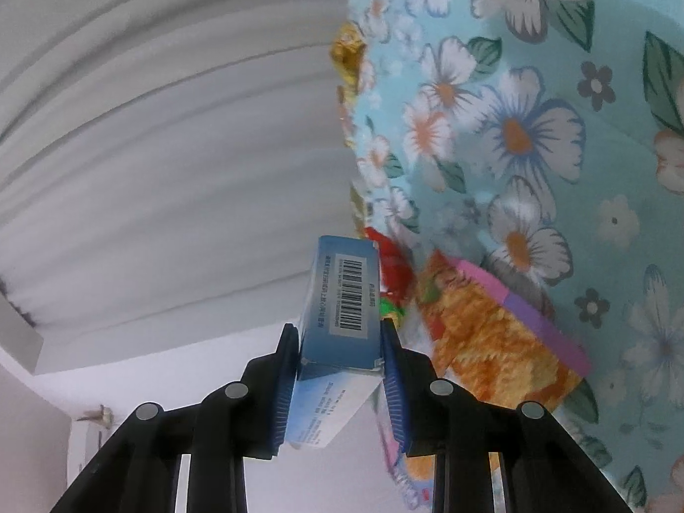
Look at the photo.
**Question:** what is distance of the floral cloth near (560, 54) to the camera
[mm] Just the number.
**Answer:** 69

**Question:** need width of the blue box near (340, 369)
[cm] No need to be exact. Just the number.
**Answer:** 3

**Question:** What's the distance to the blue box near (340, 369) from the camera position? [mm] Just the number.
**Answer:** 104

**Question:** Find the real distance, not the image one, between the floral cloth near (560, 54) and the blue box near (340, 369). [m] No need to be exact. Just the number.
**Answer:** 0.14

